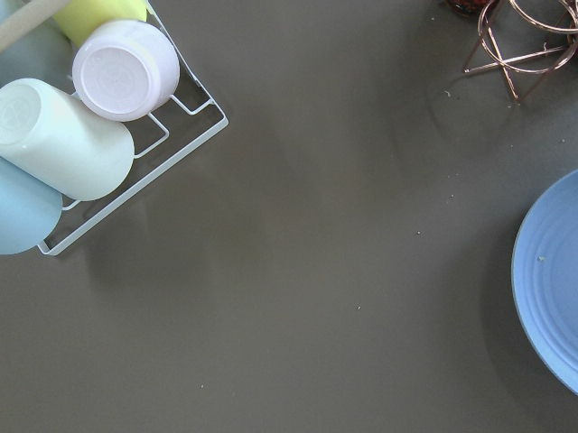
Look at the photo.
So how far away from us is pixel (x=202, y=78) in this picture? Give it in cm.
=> around 45.1 centimetres
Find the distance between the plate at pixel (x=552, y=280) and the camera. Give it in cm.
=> around 38.0 centimetres
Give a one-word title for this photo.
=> Tableware
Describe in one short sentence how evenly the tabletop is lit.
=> The tabletop is lit by soft, fairly dim light, with faint shadows around the objects.
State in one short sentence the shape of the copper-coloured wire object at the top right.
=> It has a geometric open frame of straight wires with circular rings.
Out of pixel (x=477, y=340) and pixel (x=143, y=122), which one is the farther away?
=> pixel (x=143, y=122)
